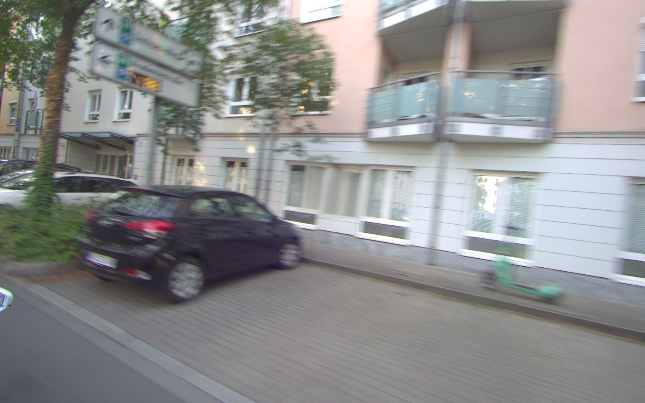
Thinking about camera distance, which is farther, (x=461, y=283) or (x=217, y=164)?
(x=217, y=164)

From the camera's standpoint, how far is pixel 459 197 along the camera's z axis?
8012 millimetres

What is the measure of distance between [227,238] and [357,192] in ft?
16.8

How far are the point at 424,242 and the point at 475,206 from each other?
1.48 metres

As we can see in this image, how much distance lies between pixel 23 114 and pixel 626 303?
101ft

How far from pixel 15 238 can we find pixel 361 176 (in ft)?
24.0

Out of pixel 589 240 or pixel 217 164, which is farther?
pixel 217 164

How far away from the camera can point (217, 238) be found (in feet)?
14.9

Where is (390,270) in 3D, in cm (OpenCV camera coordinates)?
(140, 121, 698)

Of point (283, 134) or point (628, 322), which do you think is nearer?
point (628, 322)

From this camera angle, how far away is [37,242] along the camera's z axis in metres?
5.39

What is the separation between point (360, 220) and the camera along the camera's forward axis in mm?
9442

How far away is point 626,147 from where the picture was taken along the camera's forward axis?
6.51m

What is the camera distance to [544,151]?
7.17 meters

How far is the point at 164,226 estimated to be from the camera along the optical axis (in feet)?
13.4

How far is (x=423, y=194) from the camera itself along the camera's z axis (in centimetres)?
844

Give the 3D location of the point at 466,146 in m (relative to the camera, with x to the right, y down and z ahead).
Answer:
(3.41, -1.48, 7.96)

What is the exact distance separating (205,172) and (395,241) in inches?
307

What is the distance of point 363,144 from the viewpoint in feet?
30.6

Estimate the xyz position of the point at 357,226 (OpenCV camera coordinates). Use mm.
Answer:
(953, 438, 9353)

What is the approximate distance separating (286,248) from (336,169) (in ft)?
12.8

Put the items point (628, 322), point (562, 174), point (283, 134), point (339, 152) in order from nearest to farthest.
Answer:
point (628, 322) → point (562, 174) → point (339, 152) → point (283, 134)

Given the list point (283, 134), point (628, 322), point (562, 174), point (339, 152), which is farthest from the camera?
point (283, 134)
